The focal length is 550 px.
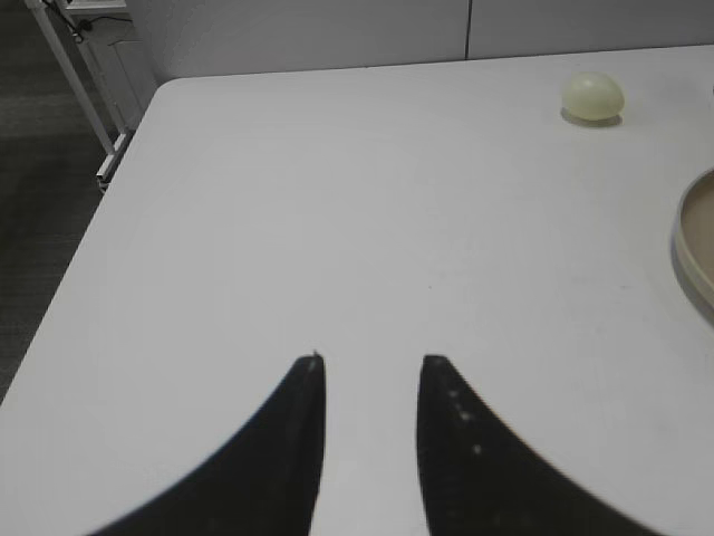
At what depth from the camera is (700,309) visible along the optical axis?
38.8cm

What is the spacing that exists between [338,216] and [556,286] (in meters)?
0.191

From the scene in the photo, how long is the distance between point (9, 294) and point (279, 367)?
1378 millimetres

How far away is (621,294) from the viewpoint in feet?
1.325

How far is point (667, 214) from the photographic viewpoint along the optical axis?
45.5 cm

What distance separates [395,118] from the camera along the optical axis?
589 millimetres

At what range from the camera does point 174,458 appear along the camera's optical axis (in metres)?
0.350

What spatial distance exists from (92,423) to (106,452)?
0.086 feet

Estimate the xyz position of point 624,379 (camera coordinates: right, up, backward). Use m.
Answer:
(0.173, -0.084, -0.359)

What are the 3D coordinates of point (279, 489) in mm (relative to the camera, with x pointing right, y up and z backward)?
(-10, -31, -70)

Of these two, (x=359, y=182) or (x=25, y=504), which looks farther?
(x=359, y=182)

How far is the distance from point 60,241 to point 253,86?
1.172 m

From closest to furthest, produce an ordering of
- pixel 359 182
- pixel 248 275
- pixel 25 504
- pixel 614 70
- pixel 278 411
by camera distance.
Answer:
pixel 278 411
pixel 25 504
pixel 248 275
pixel 359 182
pixel 614 70

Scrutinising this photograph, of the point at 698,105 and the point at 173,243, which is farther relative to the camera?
the point at 698,105

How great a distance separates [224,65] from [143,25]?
99mm

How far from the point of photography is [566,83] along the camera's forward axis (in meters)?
0.580

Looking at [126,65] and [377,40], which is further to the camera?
[126,65]

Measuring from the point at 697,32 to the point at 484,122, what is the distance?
11.72 inches

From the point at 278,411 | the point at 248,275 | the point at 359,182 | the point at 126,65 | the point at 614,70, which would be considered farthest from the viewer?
the point at 126,65

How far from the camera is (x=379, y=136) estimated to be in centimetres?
56.7

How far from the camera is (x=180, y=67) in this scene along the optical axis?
68.9 centimetres

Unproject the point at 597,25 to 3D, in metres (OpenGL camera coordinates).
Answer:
(0.276, 0.258, -0.636)

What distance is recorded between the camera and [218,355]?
0.399 m
